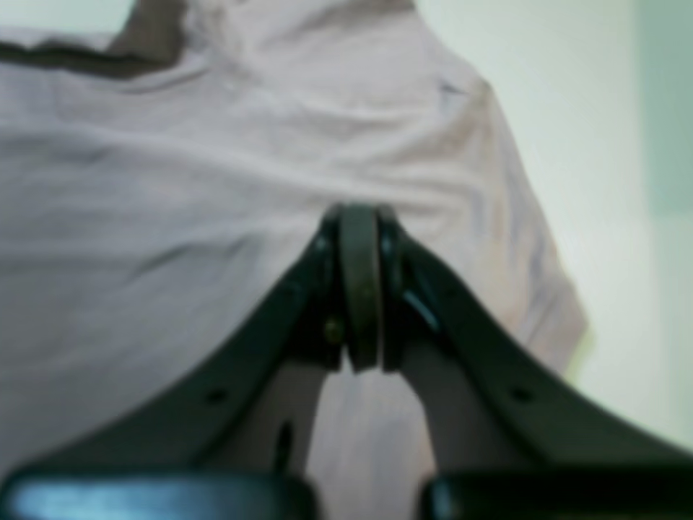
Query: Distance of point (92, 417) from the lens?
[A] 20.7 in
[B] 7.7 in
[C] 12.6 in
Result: B
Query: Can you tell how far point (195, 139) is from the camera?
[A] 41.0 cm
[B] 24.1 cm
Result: B
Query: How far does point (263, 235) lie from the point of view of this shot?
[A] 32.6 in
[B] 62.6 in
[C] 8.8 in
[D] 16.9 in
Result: C
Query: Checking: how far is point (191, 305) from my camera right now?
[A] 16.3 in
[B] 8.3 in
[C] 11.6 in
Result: B
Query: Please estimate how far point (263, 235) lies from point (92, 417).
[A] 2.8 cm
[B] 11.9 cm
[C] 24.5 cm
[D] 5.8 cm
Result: B
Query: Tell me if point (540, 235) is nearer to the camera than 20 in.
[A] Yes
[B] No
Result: A
